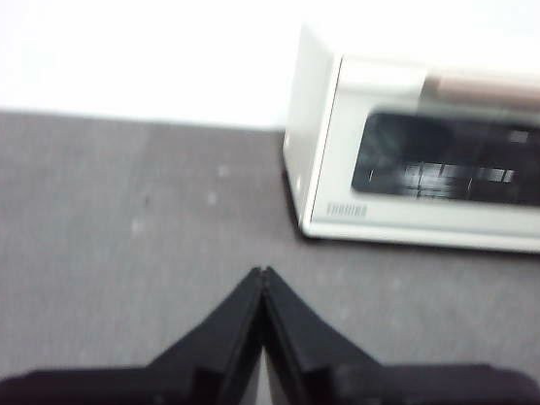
depth from camera for the point at [16, 135]
Tell me briefly.
The depth is 61.4 centimetres.
Which has more distance from the camera: the point at [363, 347] or the point at [75, 48]? Tell me briefly.
the point at [75, 48]
What's the distance from my viewpoint to the point at [523, 176]? Tell me briefly.
43.3 centimetres, roughly.
Guess how far the point at [279, 243] is from the lens. Tell me briefly.
About 46.7 centimetres.
What's the depth of the point at [508, 62] in this frame? Tell me briefly.
The camera is 38.2 centimetres from the point at [508, 62].
What's the 3D distance the point at [363, 347] to the point at [508, 62]? Tell me briefly.
It comes to 27.0 centimetres.
What distance separates the point at [28, 244] from the camera? Tell me briefly.
Its depth is about 41.0 centimetres.
